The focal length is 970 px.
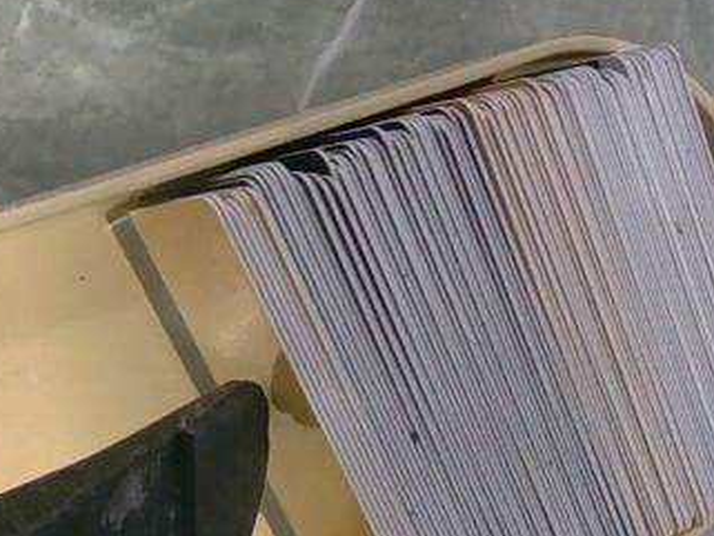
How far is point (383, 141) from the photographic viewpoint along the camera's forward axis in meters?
0.142

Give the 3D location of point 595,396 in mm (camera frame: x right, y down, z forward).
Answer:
(39, 21, 156)

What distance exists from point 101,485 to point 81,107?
0.095 meters

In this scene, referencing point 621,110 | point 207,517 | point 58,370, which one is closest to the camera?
point 207,517

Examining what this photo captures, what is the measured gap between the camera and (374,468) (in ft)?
0.475

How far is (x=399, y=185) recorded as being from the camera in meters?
0.142

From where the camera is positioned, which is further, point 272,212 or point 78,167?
point 78,167

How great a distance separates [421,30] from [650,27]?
5.8 centimetres

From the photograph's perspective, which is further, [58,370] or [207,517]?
[58,370]

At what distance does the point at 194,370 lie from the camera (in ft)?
0.614

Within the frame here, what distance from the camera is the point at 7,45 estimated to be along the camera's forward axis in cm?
18.1

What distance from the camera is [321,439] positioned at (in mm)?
143

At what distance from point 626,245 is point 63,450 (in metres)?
0.106

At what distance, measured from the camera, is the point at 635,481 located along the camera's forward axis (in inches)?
6.30

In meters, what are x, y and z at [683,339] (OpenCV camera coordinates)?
(0.057, 0.012, 0.160)

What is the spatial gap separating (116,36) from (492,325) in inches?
3.51

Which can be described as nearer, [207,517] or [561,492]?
[207,517]

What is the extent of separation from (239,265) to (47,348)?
2.35 inches

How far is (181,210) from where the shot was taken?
0.145 m

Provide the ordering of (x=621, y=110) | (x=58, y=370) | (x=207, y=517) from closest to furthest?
(x=207, y=517) → (x=621, y=110) → (x=58, y=370)

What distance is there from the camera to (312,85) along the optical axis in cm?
19.7

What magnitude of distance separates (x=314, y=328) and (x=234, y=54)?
0.073 meters

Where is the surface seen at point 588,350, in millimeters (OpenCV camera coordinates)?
(38, 14, 155)
